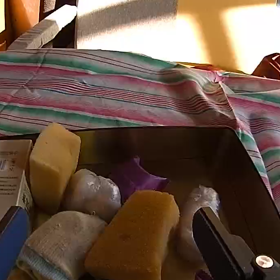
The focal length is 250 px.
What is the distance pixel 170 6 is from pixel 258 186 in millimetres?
791

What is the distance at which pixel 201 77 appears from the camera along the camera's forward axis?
1.489 feet

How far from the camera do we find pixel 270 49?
2.781 ft

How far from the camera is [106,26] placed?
34.87 inches

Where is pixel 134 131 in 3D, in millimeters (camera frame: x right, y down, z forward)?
(-6, -9, 268)

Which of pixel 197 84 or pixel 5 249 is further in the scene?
pixel 197 84

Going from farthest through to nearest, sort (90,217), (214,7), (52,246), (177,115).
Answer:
(214,7)
(177,115)
(90,217)
(52,246)

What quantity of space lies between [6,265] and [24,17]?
1.405 m

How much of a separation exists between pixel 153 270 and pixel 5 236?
0.353 feet

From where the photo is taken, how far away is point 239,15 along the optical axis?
2.622ft

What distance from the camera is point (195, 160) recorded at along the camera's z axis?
0.307m

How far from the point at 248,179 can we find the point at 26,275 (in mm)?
232

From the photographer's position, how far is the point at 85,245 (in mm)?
178

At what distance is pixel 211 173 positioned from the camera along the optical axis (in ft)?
0.974

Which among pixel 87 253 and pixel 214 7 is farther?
pixel 214 7

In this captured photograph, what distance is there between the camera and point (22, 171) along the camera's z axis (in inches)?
8.25

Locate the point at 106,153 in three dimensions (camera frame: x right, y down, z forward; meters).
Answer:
(-0.038, 0.015, 0.281)
